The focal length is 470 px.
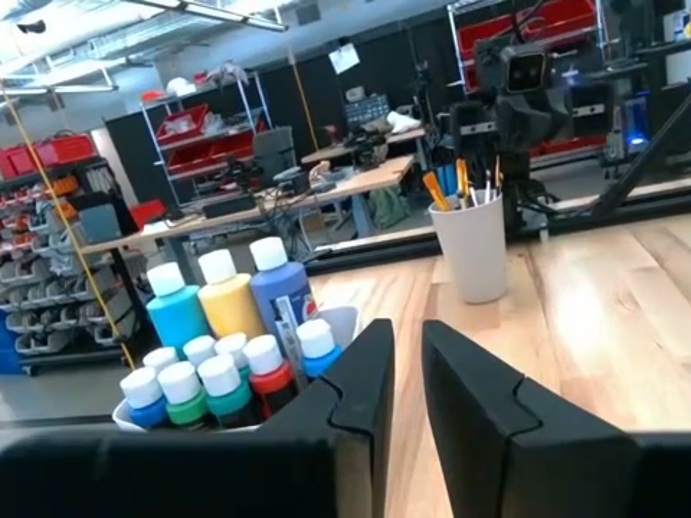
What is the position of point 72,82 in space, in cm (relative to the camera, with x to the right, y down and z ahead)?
(-285.7, -185.1, 500.0)

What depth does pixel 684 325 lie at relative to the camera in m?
0.40

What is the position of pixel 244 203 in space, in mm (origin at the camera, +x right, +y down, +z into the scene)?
(-493, -270, 2307)

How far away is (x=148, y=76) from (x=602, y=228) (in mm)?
5399

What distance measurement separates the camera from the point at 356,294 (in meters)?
0.70

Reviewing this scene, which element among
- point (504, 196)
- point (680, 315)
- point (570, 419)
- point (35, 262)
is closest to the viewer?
point (570, 419)

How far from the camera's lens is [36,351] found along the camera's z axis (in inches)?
120.30

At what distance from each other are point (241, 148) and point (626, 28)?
3605mm

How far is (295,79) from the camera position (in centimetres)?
486.1

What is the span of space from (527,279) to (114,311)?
276.4 cm

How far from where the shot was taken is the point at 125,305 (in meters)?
2.92

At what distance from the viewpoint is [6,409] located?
2755 mm

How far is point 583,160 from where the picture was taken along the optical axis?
400.9 cm

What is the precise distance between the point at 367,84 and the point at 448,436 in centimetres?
495.8

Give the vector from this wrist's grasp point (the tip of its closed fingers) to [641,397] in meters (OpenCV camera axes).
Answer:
(0.207, 0.084, 0.227)

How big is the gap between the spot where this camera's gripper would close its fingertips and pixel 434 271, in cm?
60.3

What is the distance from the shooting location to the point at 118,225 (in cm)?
252.7

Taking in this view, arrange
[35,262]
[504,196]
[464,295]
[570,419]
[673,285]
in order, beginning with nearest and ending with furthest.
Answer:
1. [570,419]
2. [673,285]
3. [464,295]
4. [504,196]
5. [35,262]

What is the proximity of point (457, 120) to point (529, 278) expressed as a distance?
218 millimetres

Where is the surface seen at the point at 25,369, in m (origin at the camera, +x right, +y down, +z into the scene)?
(-2.152, 0.742, 3.201)

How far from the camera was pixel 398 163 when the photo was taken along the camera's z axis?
2475 mm

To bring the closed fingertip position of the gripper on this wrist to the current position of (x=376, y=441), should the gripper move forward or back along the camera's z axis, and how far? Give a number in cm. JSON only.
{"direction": "back", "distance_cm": 4.2}

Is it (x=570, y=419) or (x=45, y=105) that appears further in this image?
(x=45, y=105)

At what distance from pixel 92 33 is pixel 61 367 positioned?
3421 mm

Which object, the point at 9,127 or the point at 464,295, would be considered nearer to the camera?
the point at 464,295

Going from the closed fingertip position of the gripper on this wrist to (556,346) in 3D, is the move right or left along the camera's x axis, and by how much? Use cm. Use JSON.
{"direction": "right", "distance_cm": 18.5}

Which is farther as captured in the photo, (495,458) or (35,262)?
(35,262)
